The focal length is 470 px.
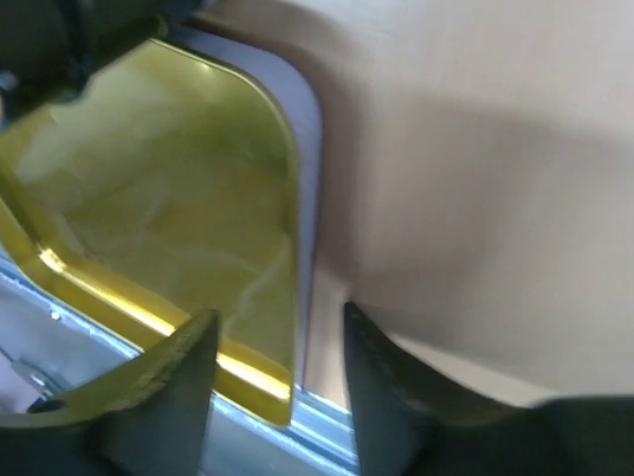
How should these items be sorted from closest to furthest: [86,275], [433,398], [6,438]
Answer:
[6,438], [433,398], [86,275]

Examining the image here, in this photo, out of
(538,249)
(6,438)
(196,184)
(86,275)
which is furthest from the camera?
(86,275)

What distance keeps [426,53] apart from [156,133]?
0.255 ft

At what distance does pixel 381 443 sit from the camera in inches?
3.18

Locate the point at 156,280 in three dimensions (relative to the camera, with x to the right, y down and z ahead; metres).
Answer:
(-0.068, 0.018, 0.195)

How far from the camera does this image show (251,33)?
0.10 m

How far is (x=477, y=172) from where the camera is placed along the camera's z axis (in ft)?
0.31

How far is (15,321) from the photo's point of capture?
0.37 m

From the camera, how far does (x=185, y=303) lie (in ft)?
0.65

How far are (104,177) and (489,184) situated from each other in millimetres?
126

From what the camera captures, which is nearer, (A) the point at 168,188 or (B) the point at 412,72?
(B) the point at 412,72

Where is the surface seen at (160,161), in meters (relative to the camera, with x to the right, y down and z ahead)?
(-0.046, -0.023, 0.137)

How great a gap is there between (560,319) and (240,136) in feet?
0.28

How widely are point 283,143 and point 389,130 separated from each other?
24 millimetres

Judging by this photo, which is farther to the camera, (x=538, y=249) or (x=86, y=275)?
(x=86, y=275)

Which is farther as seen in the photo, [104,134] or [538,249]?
[104,134]

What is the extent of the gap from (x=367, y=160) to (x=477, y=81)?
0.03 m

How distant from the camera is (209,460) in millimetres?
358

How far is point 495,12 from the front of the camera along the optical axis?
0.248 feet

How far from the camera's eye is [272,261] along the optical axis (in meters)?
0.14

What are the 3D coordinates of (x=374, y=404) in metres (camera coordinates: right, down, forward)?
(0.011, 0.032, 0.088)

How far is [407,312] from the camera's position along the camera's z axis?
0.13 m
